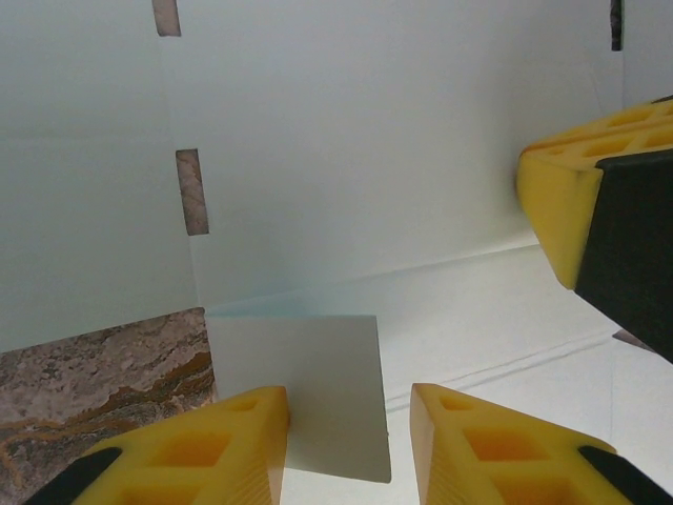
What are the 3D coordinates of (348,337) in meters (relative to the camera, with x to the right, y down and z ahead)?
(0.001, 0.018, 0.087)

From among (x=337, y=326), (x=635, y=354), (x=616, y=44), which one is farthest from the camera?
(x=635, y=354)

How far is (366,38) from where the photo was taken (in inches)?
4.35

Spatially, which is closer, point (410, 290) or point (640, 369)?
point (410, 290)

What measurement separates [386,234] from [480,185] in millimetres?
36

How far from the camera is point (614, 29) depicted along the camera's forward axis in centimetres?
14.4

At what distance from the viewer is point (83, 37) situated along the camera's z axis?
0.286 feet

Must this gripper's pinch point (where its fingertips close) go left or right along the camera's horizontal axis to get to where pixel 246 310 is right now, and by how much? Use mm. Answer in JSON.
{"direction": "left", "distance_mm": 26}

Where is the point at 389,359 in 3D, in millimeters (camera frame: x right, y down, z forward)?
(14, 32, 124)

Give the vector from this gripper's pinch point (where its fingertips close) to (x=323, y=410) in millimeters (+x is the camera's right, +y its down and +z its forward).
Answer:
(-5, 0, -1)

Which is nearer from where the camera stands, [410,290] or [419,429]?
[419,429]

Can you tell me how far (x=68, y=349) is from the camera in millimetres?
93

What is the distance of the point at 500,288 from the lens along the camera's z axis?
137mm

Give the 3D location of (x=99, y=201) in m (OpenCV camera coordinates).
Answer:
(-0.054, -0.012, 0.092)

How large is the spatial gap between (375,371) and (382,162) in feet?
0.193

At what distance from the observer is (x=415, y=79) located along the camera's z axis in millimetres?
117

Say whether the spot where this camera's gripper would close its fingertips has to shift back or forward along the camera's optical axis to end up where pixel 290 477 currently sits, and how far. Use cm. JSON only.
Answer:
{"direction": "forward", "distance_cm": 2.4}

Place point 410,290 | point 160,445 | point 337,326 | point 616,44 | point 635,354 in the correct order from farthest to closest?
point 635,354
point 616,44
point 410,290
point 337,326
point 160,445

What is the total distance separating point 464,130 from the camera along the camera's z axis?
125 millimetres

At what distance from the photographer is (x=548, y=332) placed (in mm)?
148

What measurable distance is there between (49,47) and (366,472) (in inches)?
4.44

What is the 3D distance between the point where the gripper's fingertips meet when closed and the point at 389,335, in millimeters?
35

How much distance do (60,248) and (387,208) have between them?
0.081 meters

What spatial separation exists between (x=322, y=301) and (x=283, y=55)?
65mm

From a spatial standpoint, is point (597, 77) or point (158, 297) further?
point (597, 77)

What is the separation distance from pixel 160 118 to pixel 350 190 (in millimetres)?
50

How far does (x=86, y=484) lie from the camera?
55 millimetres
